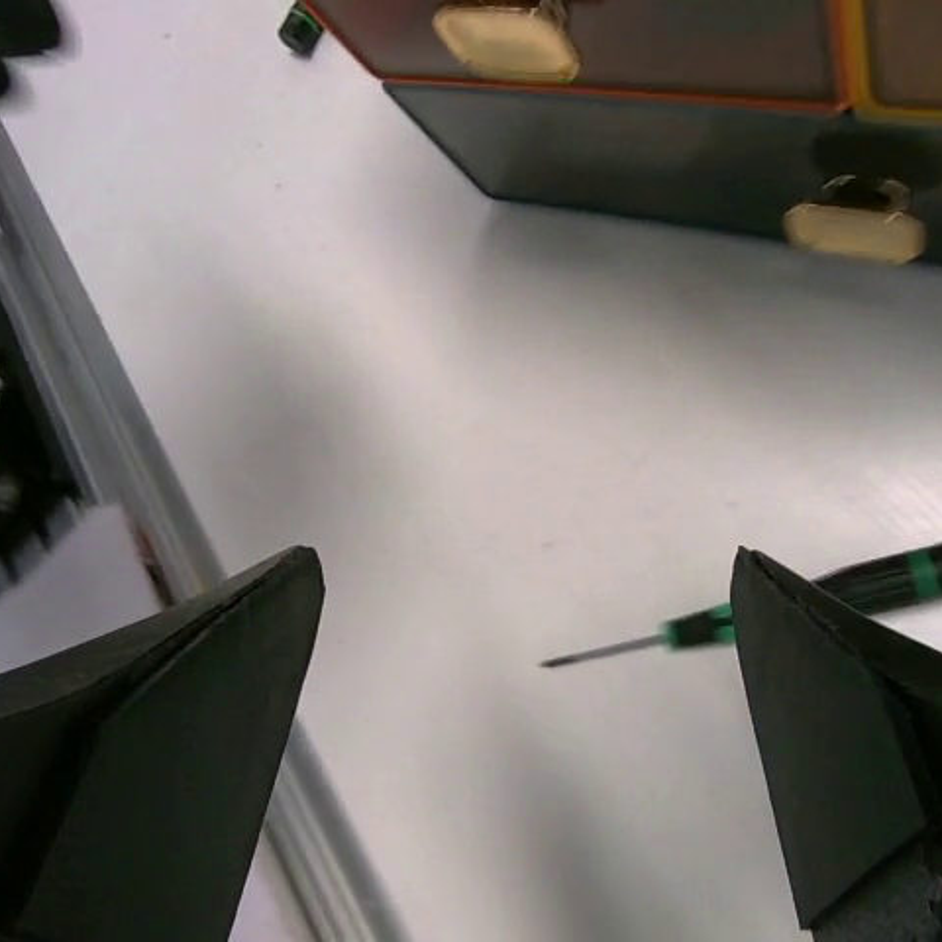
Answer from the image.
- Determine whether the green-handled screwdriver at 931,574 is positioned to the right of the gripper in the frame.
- yes
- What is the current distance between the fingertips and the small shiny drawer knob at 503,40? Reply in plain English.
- The small shiny drawer knob at 503,40 is 13.9 cm away.
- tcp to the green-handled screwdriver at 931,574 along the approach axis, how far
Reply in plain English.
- 4.1 cm more.
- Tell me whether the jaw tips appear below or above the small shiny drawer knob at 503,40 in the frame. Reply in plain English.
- The jaw tips appear below the small shiny drawer knob at 503,40 in the frame.
